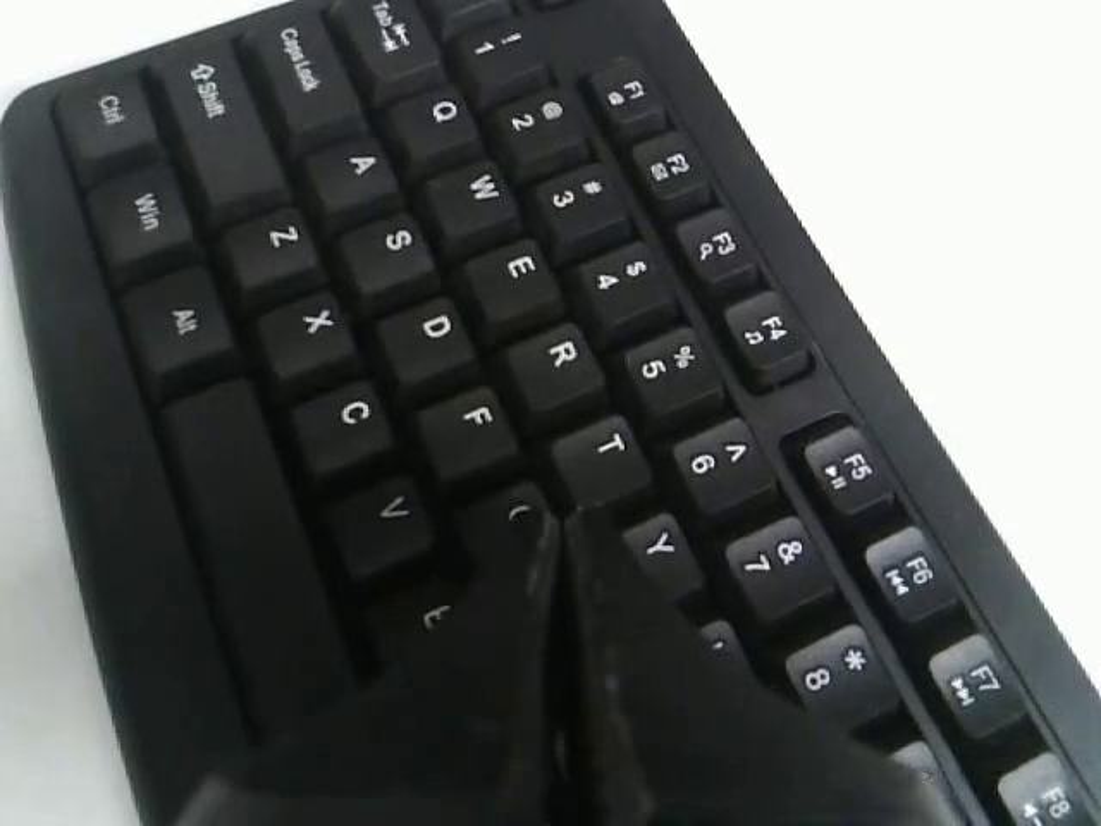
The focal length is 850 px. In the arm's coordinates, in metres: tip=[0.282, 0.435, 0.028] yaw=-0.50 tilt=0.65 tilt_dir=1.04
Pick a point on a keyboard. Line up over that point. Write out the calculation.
Keyboard: at (387, 279)
Spot straight below the gripper: (553, 620)
Offset right in the picture: about -0.030 m
Offset up in the picture: about 0.060 m
Picture right, in the arm's axes = (cos(yaw), sin(yaw)) = (cos(-0.50), sin(-0.50)) = (0.878, -0.479)
Picture up, in the arm's axes = (-sin(yaw), cos(yaw)) = (0.479, 0.878)
Move = offset right * picture right + offset up * picture up = -0.030 * (0.878, -0.479) + 0.060 * (0.479, 0.878) = (0.002, 0.067) m
New position = tip + move = (0.282, 0.435) + (0.002, 0.067) = (0.284, 0.502) m
Distance to move = sqrt(0.002^2 + 0.067^2) = 0.067 m
Lined up to begin with (within 0.02 m)? 0.067 >= 0.02, so no
